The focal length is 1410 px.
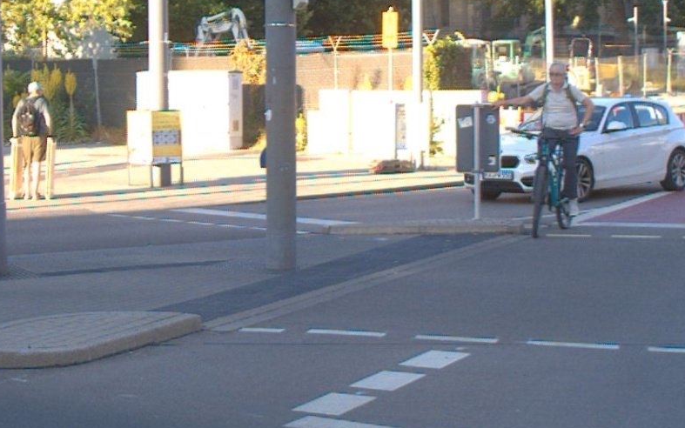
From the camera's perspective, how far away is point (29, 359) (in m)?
7.85

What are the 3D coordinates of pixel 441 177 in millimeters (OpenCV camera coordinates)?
(1757, -625, 25517)

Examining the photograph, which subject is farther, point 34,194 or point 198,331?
point 34,194

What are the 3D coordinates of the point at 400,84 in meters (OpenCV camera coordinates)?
(1.34, -2.86, 32.83)

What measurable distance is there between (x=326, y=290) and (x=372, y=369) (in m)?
3.11

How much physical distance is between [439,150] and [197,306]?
21.8 meters

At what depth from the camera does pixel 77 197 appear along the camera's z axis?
22699 millimetres

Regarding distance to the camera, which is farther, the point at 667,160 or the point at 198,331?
the point at 667,160

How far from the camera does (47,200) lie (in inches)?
865

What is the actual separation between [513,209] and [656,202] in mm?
2082

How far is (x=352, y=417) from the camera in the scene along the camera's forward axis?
685 cm

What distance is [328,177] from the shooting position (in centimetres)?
2579

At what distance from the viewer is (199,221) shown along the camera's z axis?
59.4 feet

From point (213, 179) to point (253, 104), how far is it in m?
11.0

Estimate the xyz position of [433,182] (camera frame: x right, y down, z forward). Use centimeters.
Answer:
(155, -53, 2471)

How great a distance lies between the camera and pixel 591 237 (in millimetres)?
14964

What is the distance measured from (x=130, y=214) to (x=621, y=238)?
24.7ft

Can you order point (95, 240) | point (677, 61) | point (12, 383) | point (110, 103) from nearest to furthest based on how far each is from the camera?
point (12, 383) → point (95, 240) → point (110, 103) → point (677, 61)

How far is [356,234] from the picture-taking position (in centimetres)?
1570

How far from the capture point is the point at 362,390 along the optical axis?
744 cm

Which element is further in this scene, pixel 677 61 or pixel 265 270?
pixel 677 61

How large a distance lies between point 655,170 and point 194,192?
719 centimetres

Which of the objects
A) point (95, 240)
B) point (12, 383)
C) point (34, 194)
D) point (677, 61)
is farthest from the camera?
point (677, 61)
